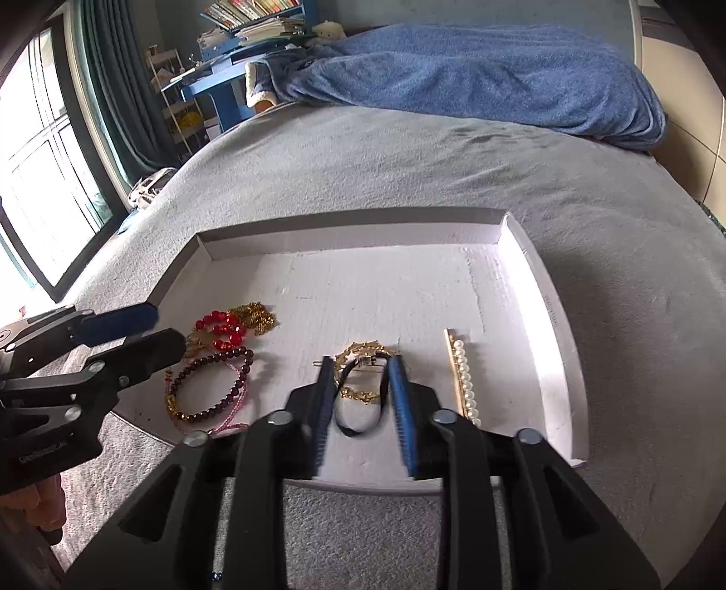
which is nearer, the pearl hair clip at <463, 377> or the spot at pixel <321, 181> It's the pearl hair clip at <463, 377>.
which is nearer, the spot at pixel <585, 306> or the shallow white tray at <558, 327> It's the shallow white tray at <558, 327>.
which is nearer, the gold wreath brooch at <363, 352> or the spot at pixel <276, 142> It's the gold wreath brooch at <363, 352>.
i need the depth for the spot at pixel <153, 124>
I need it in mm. Approximately 1231 mm.
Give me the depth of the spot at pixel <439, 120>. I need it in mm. 553 mm from the camera.
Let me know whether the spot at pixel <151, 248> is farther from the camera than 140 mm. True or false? True.
